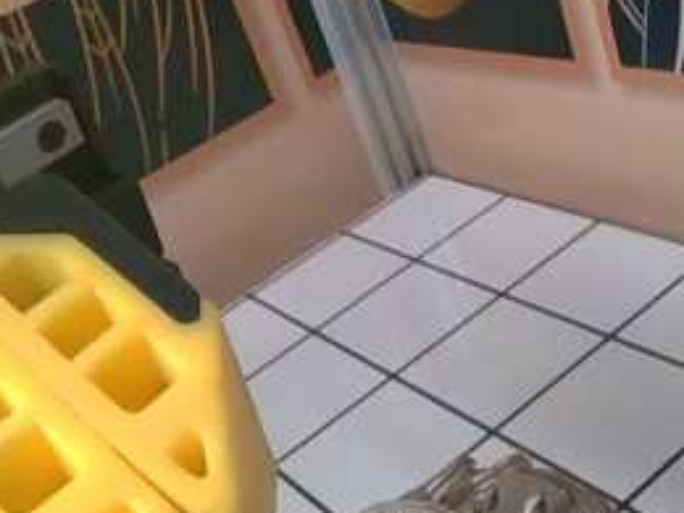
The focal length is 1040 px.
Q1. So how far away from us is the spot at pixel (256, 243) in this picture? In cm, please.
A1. about 90.6 cm

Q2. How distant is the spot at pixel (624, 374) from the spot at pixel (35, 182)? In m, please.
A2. about 0.501 m

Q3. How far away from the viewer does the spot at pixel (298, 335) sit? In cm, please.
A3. about 77.0 cm

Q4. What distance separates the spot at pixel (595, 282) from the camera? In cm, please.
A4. about 69.4 cm

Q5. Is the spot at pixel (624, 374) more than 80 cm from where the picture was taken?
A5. no

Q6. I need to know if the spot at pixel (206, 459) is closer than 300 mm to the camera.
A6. yes

